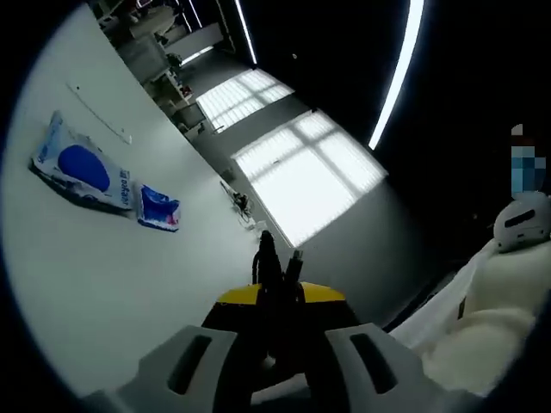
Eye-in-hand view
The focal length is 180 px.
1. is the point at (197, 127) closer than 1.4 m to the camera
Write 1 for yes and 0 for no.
0
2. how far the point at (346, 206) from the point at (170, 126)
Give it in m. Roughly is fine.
Approx. 2.2 m.
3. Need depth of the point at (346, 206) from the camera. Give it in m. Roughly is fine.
Approx. 2.4 m.
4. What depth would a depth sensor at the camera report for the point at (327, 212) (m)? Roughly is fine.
Approx. 2.4 m.
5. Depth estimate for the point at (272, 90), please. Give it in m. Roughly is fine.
Approx. 3.4 m.
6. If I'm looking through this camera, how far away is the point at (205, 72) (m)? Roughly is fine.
Approx. 4.1 m.
